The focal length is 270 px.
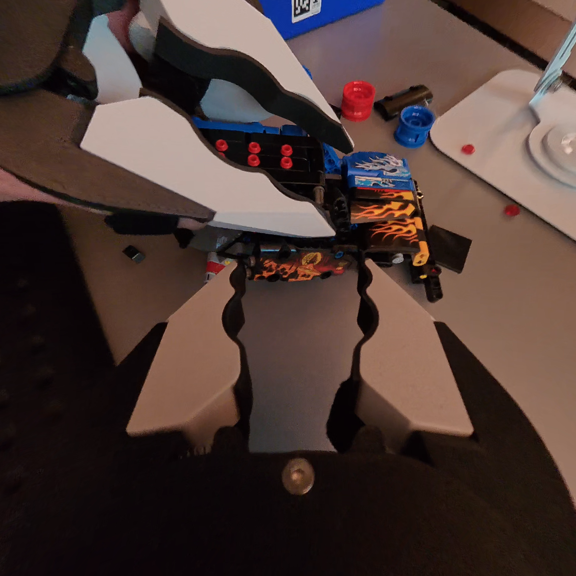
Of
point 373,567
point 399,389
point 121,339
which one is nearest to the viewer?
point 373,567

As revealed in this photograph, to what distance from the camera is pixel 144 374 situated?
0.244ft

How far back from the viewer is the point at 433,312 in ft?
0.623

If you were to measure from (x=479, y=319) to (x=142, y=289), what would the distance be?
24.2cm

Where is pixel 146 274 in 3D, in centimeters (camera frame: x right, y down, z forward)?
(-10.5, -1.0, 21.0)

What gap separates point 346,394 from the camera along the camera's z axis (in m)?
0.170

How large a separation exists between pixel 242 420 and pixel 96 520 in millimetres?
123

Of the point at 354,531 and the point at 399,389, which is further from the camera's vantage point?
the point at 399,389

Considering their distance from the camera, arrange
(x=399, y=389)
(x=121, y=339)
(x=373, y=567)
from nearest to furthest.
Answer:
(x=373, y=567) < (x=399, y=389) < (x=121, y=339)

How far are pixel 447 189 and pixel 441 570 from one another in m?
0.259

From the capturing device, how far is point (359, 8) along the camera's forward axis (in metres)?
0.341

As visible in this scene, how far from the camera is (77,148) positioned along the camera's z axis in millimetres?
80

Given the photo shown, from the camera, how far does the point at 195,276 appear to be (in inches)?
8.20

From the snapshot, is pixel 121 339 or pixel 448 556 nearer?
pixel 448 556

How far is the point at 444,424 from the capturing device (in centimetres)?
6.0

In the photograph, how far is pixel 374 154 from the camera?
0.165 m

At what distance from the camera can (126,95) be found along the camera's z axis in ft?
0.337

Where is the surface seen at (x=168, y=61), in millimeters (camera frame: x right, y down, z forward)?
(-44, -83, 103)

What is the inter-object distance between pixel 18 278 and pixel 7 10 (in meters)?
0.174

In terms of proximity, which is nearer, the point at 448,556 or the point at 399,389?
the point at 448,556

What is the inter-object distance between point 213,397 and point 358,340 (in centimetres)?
13.5

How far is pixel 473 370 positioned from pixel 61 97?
13.4cm

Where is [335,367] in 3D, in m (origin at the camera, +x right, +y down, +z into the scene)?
(0.032, 0.052, 0.178)
